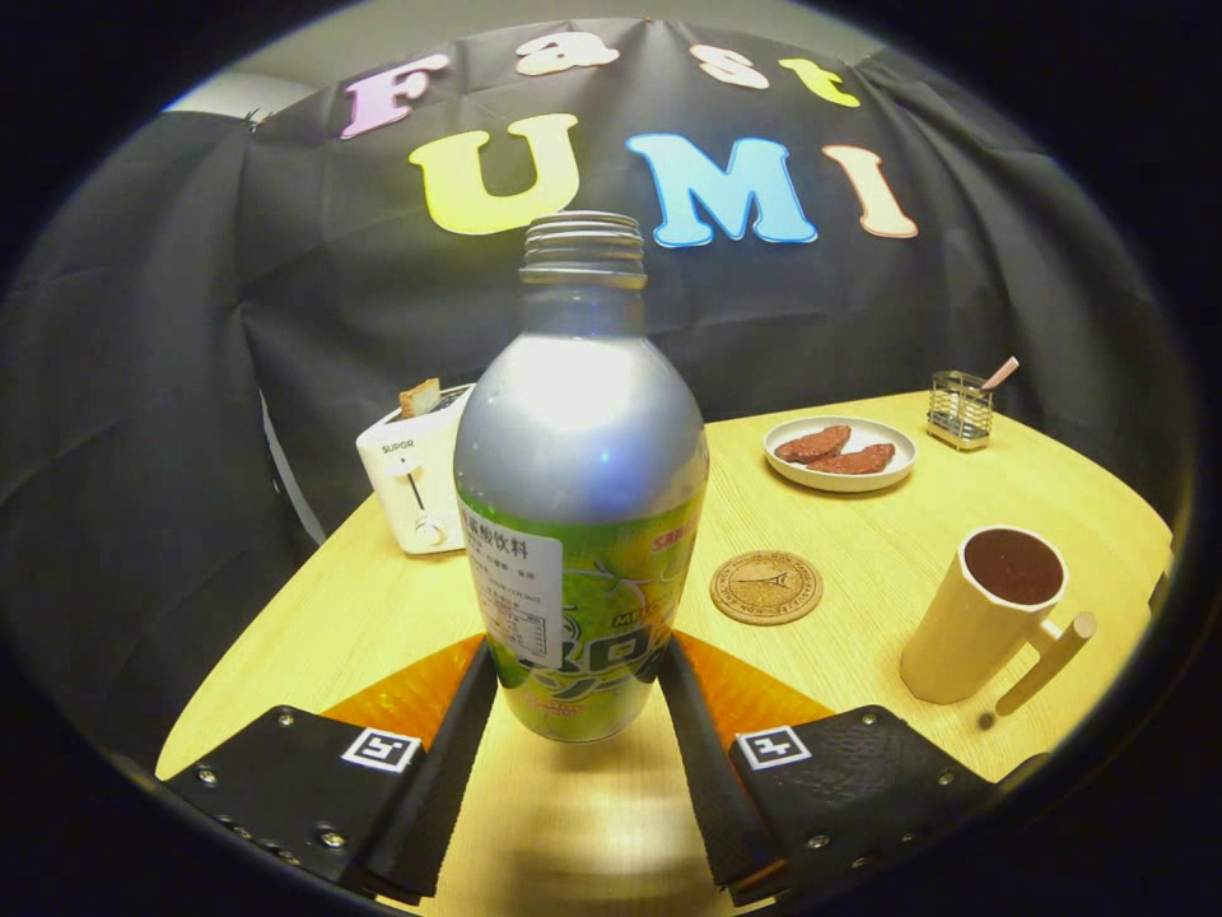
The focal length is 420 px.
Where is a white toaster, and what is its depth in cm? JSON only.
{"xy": [407, 443], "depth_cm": 36.3}
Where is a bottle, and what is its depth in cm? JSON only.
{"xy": [583, 456], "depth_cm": 7.8}
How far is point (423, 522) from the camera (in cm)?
40.0
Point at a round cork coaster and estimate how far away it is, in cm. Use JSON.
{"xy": [764, 583], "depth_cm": 29.5}
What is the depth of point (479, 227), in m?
0.581
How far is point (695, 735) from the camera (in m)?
0.084
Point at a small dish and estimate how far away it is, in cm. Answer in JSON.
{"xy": [871, 431], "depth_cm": 47.6}
